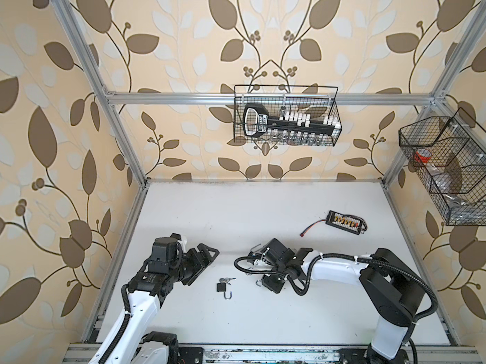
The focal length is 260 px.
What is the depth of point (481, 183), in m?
0.719
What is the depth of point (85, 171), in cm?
84.9
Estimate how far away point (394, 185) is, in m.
1.230
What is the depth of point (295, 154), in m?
1.150
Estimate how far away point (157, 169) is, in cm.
122.3
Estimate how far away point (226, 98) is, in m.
0.925
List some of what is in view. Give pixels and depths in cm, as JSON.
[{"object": "back wire basket", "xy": [292, 115], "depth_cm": 83.2}, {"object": "side wire basket", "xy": [473, 180], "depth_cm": 74.2}, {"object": "black padlock open shackle", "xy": [221, 287], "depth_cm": 89.9}, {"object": "black socket holder rail", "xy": [257, 118], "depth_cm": 85.1}]
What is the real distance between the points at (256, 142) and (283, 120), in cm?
28.5
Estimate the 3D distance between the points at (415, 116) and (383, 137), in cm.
13.2
